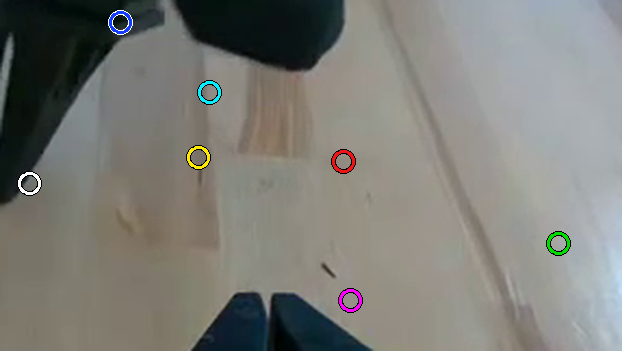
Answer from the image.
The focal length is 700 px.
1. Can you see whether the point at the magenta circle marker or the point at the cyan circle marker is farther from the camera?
the point at the cyan circle marker
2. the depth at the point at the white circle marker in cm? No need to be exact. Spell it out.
twenty-three centimetres
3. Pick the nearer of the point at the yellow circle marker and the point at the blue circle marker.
the point at the blue circle marker
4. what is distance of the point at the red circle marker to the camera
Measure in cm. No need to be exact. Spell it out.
twenty-eight centimetres
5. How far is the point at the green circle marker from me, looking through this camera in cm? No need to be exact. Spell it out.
twenty-eight centimetres
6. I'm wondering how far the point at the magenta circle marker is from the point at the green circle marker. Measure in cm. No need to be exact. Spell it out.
ten centimetres
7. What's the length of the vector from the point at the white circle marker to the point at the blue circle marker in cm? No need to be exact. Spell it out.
seven centimetres
